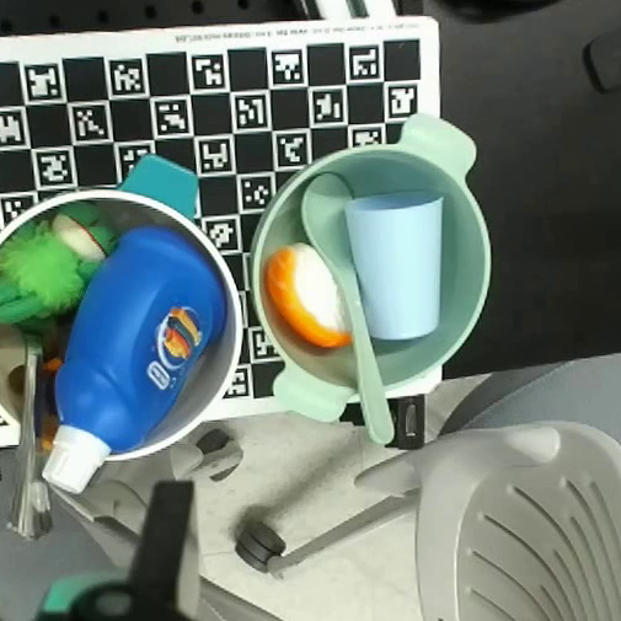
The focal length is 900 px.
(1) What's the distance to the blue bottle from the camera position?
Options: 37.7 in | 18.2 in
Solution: 18.2 in
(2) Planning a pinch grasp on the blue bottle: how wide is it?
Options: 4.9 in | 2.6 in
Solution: 2.6 in
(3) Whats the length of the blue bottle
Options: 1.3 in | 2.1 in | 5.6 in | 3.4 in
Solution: 5.6 in
